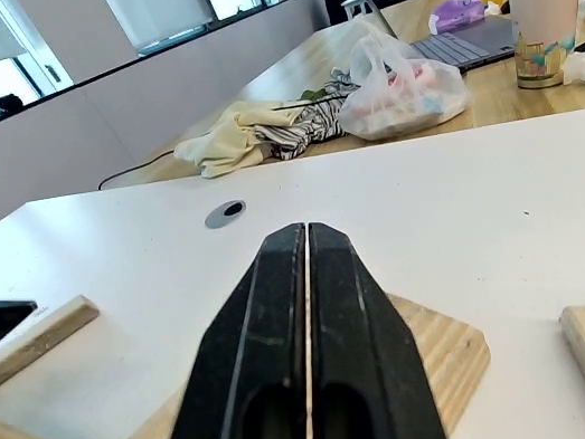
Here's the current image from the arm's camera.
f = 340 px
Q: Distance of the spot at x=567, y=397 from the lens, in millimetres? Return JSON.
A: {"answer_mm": 157}
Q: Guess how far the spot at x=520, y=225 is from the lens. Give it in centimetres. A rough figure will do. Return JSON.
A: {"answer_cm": 26}
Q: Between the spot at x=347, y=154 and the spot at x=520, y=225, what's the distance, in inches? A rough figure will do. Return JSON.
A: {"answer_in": 10}
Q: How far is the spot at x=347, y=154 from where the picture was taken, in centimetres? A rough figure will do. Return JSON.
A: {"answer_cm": 46}
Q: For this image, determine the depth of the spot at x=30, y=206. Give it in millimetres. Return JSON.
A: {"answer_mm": 825}
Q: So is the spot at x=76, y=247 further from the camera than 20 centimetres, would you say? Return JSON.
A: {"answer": true}
